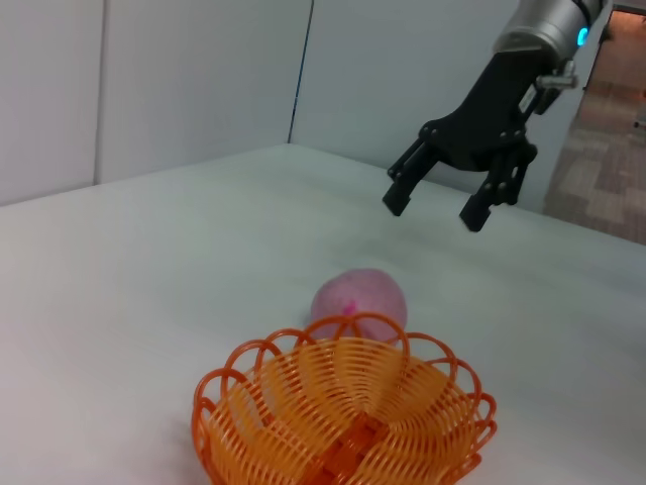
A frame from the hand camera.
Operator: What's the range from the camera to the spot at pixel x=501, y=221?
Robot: Its depth is about 727 millimeters.
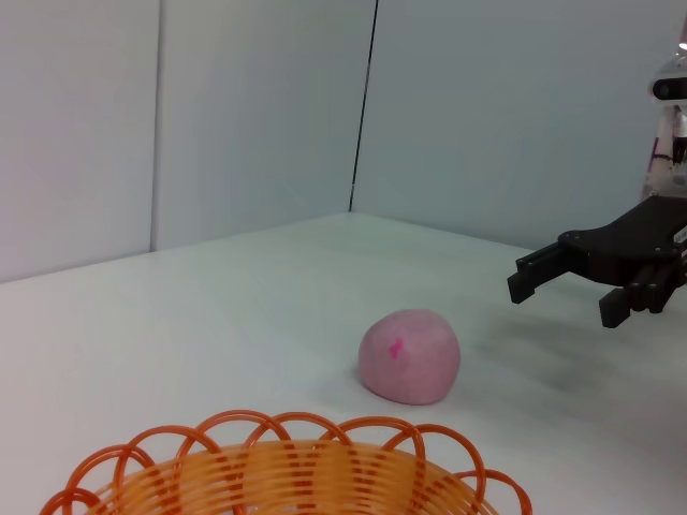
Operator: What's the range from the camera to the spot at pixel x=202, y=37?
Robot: Its depth is about 611 millimeters.
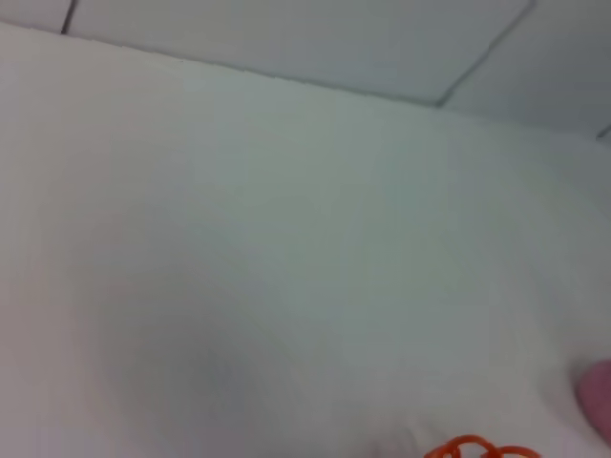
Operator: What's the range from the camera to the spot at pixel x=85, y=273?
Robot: Its depth is about 264 millimeters.
